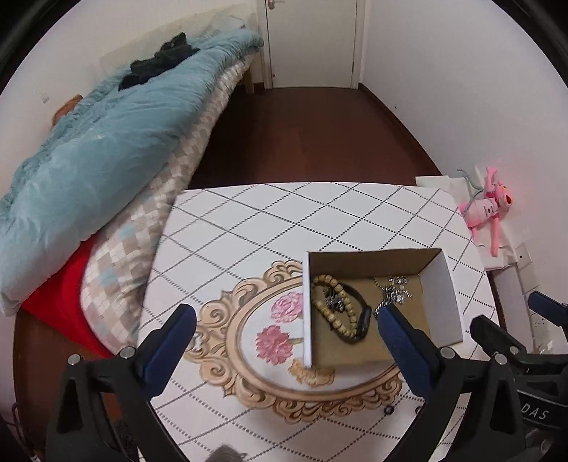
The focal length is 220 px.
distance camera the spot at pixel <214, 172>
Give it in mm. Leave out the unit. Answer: 1112
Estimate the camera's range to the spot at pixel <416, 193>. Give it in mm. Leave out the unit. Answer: 370
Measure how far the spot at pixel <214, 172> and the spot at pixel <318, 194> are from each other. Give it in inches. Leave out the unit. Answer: 35.1
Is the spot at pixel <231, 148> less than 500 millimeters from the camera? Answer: No.
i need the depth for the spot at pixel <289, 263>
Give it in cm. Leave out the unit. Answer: 30.1
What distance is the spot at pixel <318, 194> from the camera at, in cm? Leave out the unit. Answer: 37.1
